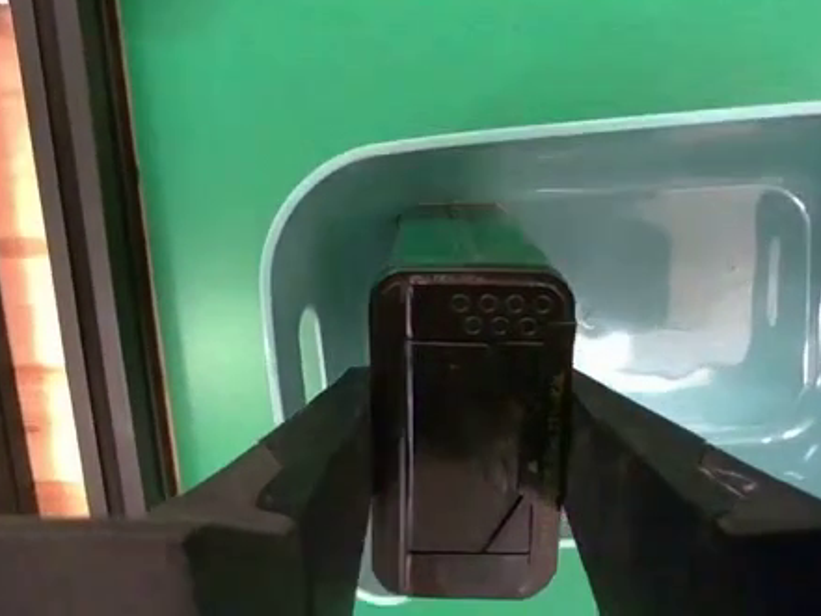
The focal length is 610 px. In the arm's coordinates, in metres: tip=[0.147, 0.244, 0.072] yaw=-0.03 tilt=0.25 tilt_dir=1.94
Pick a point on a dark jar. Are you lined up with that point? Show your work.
Dark jar: pixel (471, 419)
Going straight down, the gripper lands at: (465, 391)
Gap right in the image ≈ 0.001 m
Gap up in the image ≈ 0.001 m
Image right, in the arm's axes = (cos(yaw), sin(yaw)) = (cos(-0.03), sin(-0.03)) = (1.000, -0.030)
Image up, in the arm's axes = (-sin(yaw), cos(yaw)) = (0.030, 1.000)
Move = gap right · image right + gap up · image up = 0.001 · (1.000, -0.030) + 0.001 · (0.030, 1.000) = (0.001, 0.001) m
Goal = tip + move = (0.147, 0.244) + (0.001, 0.001) = (0.148, 0.245) m
Length of the move = √(0.001² + 0.001²) = 0.001 m
Lined up (within 0.02 m)? 0.001 < 0.02, so yes
